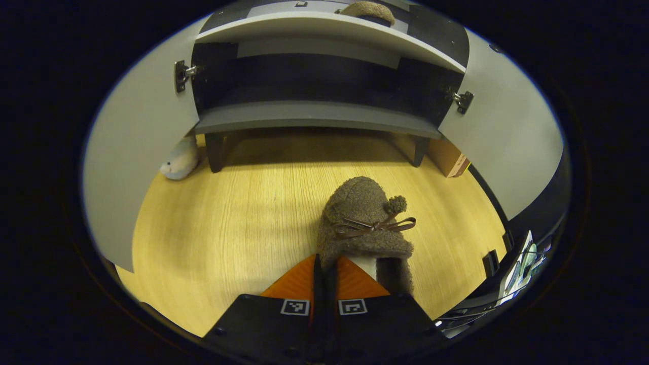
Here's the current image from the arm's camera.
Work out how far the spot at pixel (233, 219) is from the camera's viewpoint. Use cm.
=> 22.7 centimeters
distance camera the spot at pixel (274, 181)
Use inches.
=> 11.3 inches
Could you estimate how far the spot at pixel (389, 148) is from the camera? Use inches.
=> 15.6 inches
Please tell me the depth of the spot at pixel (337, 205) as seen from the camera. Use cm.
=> 16.2 centimeters
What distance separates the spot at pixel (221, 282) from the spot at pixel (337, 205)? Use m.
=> 0.206 meters
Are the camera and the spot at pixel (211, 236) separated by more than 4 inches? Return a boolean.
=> True
